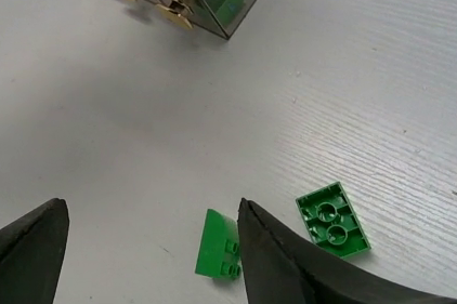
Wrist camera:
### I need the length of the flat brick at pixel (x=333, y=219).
Approx. 4.6 centimetres.

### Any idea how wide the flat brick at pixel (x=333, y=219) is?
Approx. 3.1 centimetres.

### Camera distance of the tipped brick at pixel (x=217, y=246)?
Approx. 29.9 centimetres.

